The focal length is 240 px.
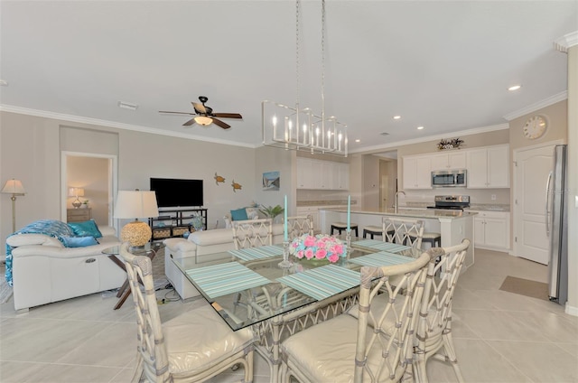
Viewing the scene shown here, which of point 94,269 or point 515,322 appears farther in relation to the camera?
point 94,269

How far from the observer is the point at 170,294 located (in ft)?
9.46

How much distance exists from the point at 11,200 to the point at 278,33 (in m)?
5.42

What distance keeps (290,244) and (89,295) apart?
2.60m

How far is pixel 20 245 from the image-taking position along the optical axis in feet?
8.02

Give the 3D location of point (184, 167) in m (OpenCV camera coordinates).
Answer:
(-2.59, -0.60, 5.98)

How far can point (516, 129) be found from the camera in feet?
14.4

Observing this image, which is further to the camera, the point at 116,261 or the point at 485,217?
the point at 485,217

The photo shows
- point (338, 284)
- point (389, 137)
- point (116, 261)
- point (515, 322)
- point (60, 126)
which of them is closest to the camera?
point (338, 284)

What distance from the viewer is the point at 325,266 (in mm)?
1757

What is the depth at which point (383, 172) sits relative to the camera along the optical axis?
29.3 feet

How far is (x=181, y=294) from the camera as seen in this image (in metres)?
2.68

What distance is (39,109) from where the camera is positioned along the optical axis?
4.29 metres

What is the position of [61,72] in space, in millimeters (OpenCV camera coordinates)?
(-2747, -1436, 2910)

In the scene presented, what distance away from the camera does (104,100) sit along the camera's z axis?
3.81 m

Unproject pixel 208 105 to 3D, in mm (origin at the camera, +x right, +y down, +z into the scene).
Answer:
(-1319, -1408, 3928)

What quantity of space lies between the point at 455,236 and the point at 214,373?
342 centimetres

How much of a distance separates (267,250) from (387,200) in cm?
764

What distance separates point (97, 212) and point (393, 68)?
867 cm

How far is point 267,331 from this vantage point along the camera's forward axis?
2.03m

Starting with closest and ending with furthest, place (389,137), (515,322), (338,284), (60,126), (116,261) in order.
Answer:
(338,284) → (515,322) → (116,261) → (60,126) → (389,137)

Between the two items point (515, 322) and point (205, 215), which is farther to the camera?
point (205, 215)

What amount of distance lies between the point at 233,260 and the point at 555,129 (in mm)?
5123
